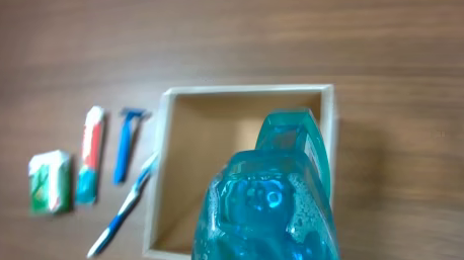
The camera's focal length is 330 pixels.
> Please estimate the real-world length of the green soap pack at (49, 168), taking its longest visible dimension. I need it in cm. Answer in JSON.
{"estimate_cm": 9.3}
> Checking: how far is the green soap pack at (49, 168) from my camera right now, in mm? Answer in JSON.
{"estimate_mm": 495}
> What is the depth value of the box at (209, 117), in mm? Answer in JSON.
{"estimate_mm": 457}
